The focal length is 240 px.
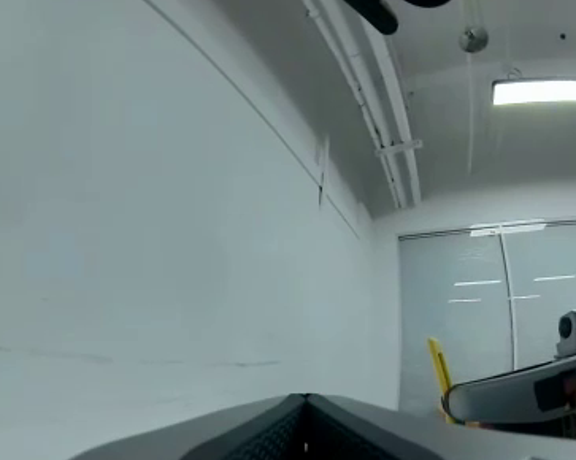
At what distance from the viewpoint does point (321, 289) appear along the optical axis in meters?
1.39

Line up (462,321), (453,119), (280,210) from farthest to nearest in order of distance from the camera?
1. (453,119)
2. (462,321)
3. (280,210)

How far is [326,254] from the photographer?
60.09 inches

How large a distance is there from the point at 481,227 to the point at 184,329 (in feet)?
8.87

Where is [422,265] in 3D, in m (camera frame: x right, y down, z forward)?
(1.389, 0.332, 2.239)

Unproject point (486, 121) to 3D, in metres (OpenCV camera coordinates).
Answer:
(2.253, -1.376, 2.256)

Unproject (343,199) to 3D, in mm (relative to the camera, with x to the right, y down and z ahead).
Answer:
(455, -264, 1975)

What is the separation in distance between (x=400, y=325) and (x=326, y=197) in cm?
149.9

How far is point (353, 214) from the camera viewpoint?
2.13 metres

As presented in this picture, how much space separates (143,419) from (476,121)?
357.5cm

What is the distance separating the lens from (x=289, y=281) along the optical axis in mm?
1123

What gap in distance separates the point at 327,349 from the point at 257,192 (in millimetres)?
1020

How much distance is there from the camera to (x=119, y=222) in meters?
0.54

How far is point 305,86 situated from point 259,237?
51.18 inches

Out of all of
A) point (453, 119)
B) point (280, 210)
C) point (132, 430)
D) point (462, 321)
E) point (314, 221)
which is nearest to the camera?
point (132, 430)

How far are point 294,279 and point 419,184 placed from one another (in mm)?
2244

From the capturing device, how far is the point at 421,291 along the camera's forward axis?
7.002 feet

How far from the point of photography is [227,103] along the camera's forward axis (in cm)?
93.6

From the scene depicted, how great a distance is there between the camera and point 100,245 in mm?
485

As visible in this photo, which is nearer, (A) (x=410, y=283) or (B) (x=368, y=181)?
(A) (x=410, y=283)

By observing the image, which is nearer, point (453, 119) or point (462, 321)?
point (462, 321)

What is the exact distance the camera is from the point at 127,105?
58.4cm

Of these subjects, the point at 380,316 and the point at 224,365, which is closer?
the point at 224,365
